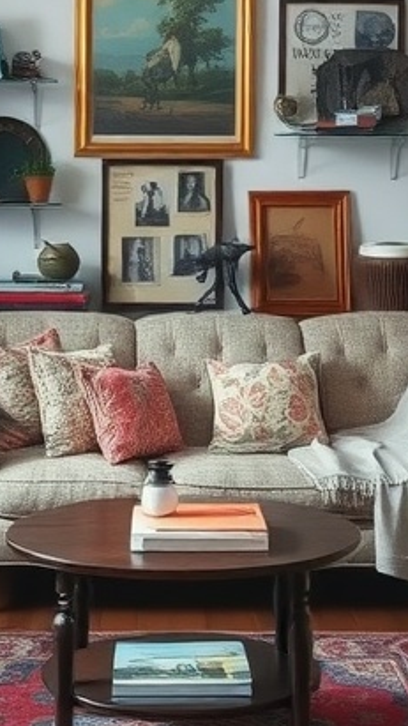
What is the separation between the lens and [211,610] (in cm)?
495

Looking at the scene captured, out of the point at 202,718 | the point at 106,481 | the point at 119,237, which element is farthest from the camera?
the point at 119,237

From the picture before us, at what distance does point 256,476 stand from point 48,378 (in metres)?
0.74

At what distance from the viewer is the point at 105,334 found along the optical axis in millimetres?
5338

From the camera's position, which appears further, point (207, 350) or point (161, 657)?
point (207, 350)

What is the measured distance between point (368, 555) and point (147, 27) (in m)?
2.03

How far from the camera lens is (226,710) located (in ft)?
11.5

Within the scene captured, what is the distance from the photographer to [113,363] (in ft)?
17.2

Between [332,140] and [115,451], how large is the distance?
4.88 ft

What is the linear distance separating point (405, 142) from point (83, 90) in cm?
115

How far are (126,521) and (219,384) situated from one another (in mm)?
1228

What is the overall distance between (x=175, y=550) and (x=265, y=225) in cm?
219

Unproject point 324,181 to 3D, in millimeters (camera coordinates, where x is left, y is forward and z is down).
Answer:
(-428, 5652, -648)

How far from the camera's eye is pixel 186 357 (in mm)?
5306

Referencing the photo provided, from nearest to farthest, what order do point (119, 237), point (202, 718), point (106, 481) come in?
point (202, 718) → point (106, 481) → point (119, 237)

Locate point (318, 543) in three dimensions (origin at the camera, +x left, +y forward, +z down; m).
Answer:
(-0.27, 3.78, 0.42)

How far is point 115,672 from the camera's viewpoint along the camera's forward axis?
369 centimetres

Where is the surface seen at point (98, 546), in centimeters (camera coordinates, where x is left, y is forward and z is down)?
(25, 371, 42)

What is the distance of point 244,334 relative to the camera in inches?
211

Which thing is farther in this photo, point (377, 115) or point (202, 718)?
point (377, 115)

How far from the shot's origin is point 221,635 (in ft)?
13.2

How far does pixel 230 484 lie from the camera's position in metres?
4.71
